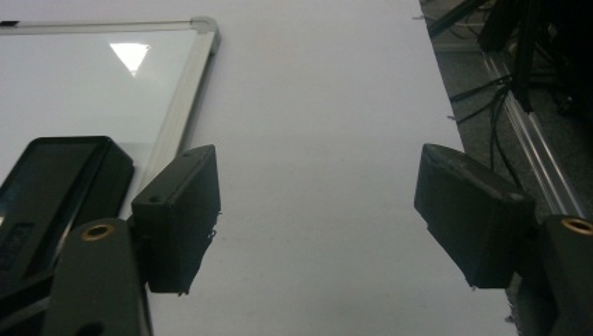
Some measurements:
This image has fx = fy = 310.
Relative to the camera, the spot at (564, 94) is deeper than the spot at (463, 317) by 88.6 cm.
In the comparison between the spot at (38, 20) and the spot at (99, 149), the closer to the camera is the spot at (99, 149).
As the crow flies, the spot at (34, 263) to the spot at (463, 317) is 19.8 cm.
Of the pair the spot at (202, 158) and the spot at (334, 286), the one farther out is the spot at (334, 286).
